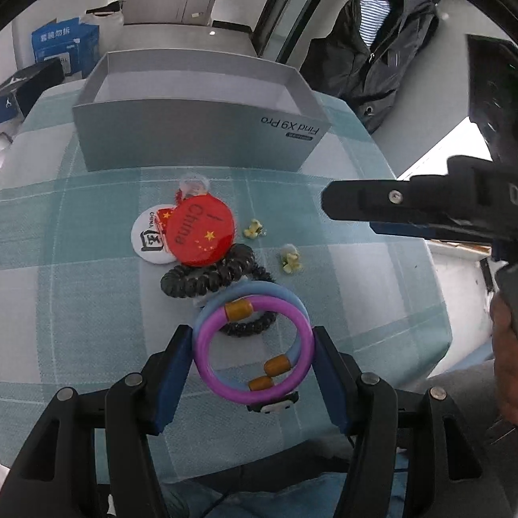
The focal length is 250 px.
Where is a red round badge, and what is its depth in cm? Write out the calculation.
Location: (200, 230)
Edges: (165, 239), (234, 222)
Apparent size = sqrt((234 - 165)^2 + (239 - 222)^2) = 71 px
Real size ≈ 4.1 cm
Distance from the camera = focal length * real size / apparent size = 250 * 4.1 / 71 = 14.4 cm
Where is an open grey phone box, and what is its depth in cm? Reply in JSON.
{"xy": [199, 132], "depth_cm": 14.4}
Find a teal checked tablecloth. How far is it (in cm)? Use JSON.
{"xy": [362, 287], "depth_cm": 18.8}
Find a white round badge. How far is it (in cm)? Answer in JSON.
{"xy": [149, 239], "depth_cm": 14.3}
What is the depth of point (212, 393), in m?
0.129
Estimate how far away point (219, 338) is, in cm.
14.2
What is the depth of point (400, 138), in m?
0.394
